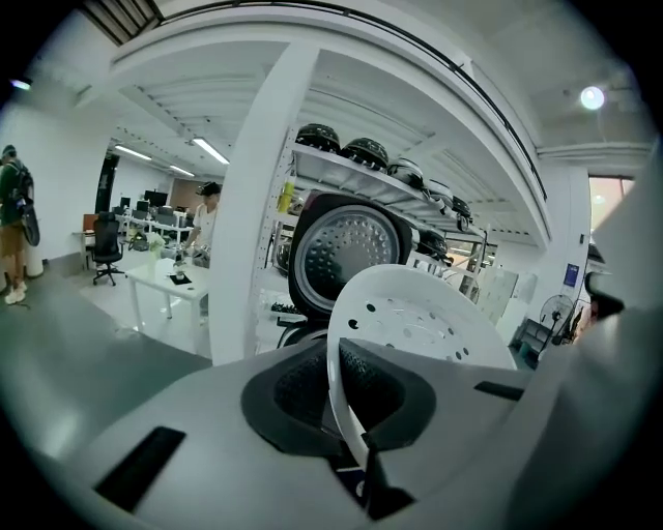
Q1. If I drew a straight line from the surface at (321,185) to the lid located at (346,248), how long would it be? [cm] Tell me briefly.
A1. About 130.9 centimeters.

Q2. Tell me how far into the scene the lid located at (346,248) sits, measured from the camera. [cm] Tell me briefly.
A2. 31.4 centimeters or so.

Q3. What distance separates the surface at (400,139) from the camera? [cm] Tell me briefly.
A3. I'd say 166.4 centimeters.

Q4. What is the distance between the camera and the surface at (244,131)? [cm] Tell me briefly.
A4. Roughly 61.0 centimeters from the viewpoint.

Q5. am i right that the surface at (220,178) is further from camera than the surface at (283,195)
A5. Yes

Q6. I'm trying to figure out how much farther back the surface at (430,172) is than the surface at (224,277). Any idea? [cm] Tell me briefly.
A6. Estimated 139.5 centimeters.

